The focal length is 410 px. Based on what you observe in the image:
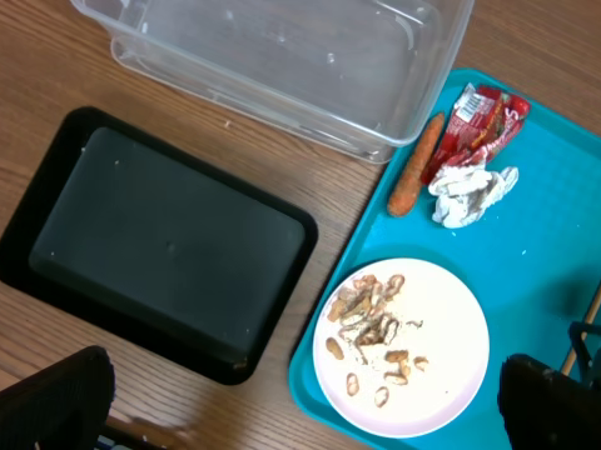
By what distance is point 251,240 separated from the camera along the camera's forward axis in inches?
16.95

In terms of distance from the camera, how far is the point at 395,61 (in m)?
0.446

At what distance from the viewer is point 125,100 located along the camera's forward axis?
1.408ft

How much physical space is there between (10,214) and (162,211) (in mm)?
152

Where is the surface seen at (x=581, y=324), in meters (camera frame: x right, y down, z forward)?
(0.279, 0.099, 0.396)

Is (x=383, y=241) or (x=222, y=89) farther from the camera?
(x=383, y=241)

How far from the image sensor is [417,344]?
0.428m

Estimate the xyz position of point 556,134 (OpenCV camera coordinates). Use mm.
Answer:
(292, -104, 455)

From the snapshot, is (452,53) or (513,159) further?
(513,159)

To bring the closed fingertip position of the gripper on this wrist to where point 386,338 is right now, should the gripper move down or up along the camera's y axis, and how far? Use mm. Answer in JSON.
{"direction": "down", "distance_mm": 83}

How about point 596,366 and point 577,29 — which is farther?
point 577,29

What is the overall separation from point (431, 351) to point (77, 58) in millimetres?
486

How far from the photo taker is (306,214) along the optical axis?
0.437m

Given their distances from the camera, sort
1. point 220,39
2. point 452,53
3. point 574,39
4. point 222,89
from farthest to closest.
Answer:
point 574,39, point 220,39, point 222,89, point 452,53

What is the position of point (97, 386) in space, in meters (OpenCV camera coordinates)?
(-0.045, 0.036, 0.089)

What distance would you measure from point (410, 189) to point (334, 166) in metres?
0.084

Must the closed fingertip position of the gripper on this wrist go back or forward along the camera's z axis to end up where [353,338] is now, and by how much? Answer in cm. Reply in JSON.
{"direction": "forward", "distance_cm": 33.1}

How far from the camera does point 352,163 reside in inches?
17.46

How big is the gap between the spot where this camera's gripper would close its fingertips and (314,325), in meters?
0.340

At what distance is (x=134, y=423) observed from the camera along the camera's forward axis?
0.420 metres

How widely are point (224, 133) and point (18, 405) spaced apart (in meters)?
0.392

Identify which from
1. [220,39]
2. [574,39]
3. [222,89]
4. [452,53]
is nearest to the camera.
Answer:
[452,53]

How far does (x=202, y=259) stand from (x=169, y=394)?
14.5 centimetres

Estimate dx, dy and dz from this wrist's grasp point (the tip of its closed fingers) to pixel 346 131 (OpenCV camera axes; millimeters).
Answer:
(42, -120, 282)

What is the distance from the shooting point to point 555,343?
1.475 ft

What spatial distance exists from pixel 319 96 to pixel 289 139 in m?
0.057

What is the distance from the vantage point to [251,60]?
436 millimetres
